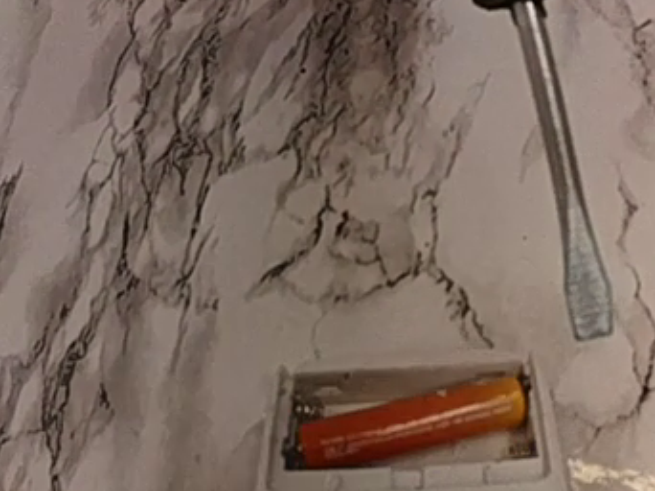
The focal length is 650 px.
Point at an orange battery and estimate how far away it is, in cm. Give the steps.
Location: (452, 415)
Endpoints: (301, 451), (526, 397)
Apparent span = sqrt((526 - 301)^2 + (451 - 397)^2) = 231 px
Actual span: about 4.2 cm
Depth = focal length * actual span / apparent span = 650 * 4.2 / 231 = 11.8 cm
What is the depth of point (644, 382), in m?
0.132
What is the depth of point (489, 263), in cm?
15.2
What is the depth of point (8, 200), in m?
0.218
